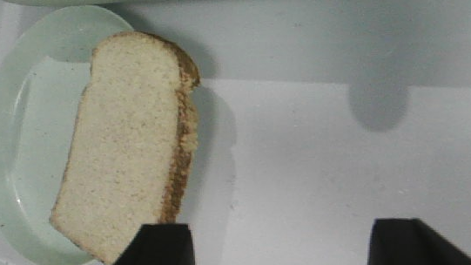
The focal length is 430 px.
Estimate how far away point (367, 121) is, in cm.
23.0
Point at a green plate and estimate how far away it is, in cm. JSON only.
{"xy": [42, 78], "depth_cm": 34.7}
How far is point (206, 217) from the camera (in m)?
0.267
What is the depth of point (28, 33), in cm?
33.0
